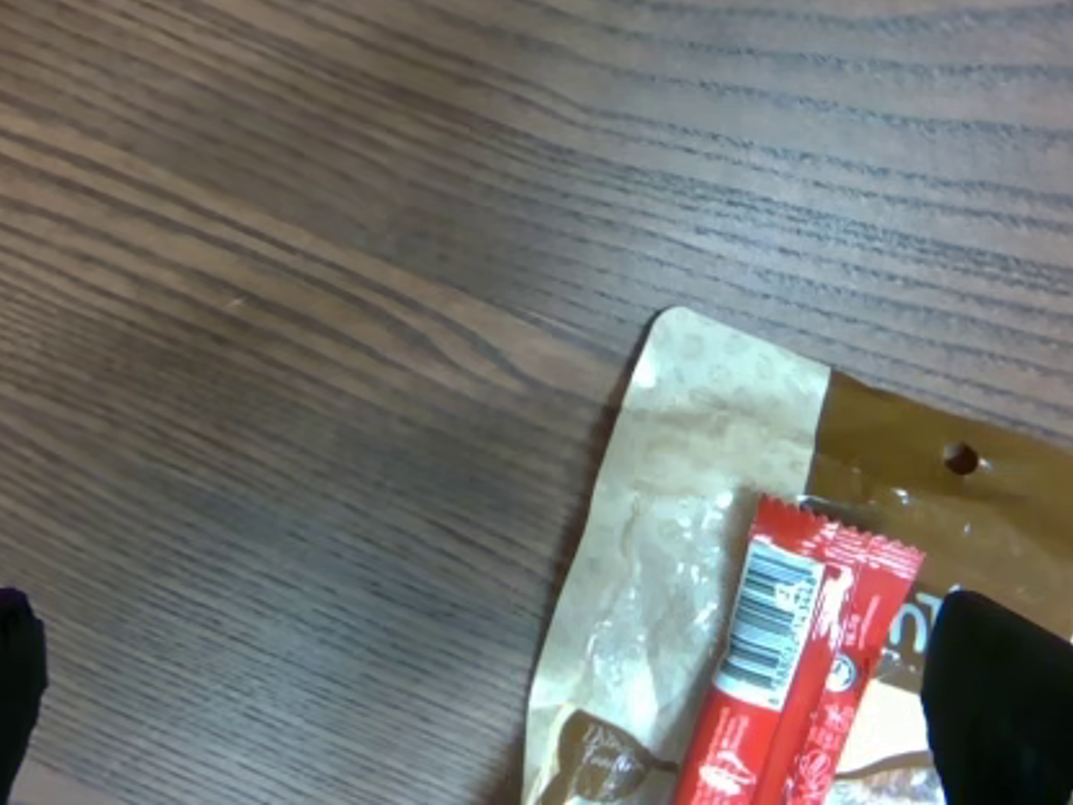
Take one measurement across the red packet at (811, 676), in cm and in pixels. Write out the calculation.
Actual size ≈ 2.8 cm
Edges: (726, 651), (859, 691)
Apparent size = √((859 - 726)² + (691 - 651)²) = 139 px
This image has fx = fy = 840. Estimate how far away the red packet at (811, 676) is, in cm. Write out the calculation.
Depth = focal length × actual size / apparent size = 840 × 2.8 / 139 = 16.9 cm
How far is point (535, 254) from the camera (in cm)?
19.9
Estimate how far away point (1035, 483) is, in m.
0.192
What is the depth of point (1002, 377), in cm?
19.7
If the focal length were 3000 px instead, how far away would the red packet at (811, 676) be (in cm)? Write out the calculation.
Depth = focal length × actual size / apparent size = 3000 × 2.8 / 139 = 60.4 cm
